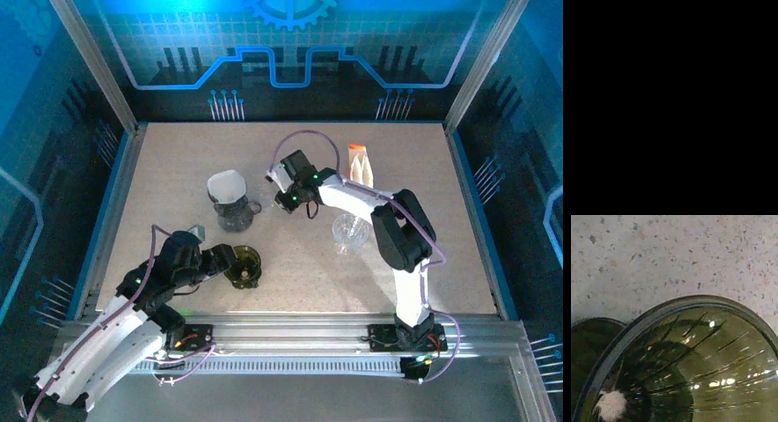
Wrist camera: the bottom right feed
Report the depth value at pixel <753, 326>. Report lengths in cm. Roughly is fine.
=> Somewhere near 16 cm.
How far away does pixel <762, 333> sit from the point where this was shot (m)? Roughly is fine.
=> About 0.16 m from the camera.
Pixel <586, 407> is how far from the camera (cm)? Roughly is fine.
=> About 12 cm.
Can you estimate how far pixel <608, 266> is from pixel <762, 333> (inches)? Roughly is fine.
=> 4 in or so.
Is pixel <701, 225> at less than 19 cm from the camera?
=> No
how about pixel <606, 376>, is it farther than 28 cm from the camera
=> No
